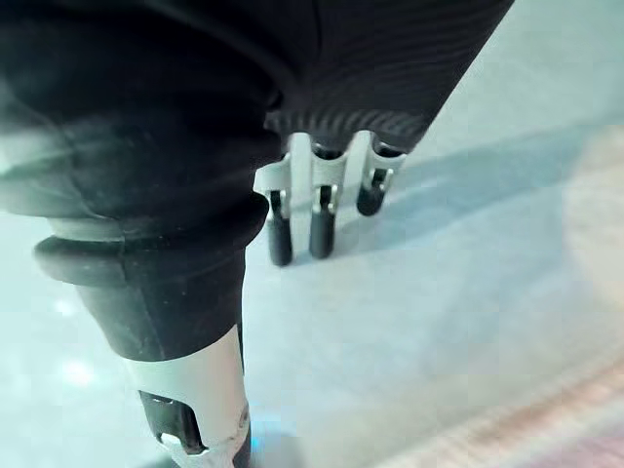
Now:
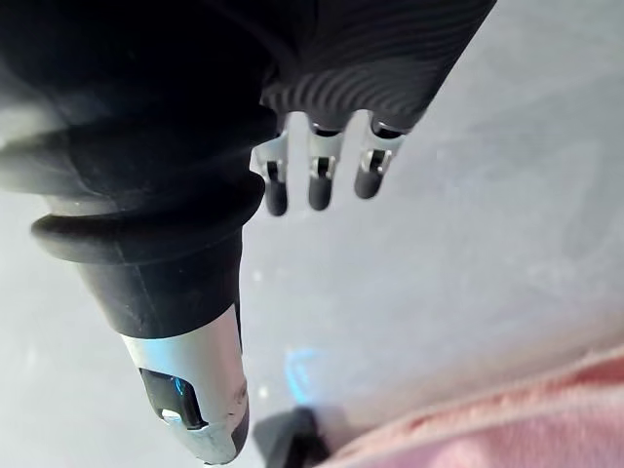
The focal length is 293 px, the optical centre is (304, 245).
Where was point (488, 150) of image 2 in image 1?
hidden
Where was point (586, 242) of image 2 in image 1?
[586, 163]
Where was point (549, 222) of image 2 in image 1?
[542, 139]
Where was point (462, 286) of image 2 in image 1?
[443, 214]
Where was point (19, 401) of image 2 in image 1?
out of view
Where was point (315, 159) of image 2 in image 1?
moved
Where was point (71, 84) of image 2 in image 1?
on the gripper
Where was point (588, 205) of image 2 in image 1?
[583, 121]
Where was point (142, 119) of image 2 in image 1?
on the gripper
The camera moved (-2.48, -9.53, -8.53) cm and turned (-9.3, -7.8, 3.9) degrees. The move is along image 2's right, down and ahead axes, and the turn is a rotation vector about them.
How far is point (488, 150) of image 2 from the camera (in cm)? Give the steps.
Match in image 1: hidden, so can't triangulate
Depth ≈ 25.4 cm
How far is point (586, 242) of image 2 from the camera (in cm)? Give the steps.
Match in image 1: (586, 163)
Lens distortion: small
Without the rotation = (586, 163) rotated by (9.3, 7.8, -3.9) degrees = (692, 63)
Disparity in y = 63 - 242 = -179 px
Pixels from centre = 63 - 245 = -182 px
Depth = (focal length * move down - pixels from centre * move ahead) / disparity = (293 * (-9.53) - (-182) * (-8.53)) / (-179) = (-2792.29 - 1552.46) / (-179) = -4344.75 / (-179) = 24.3 cm
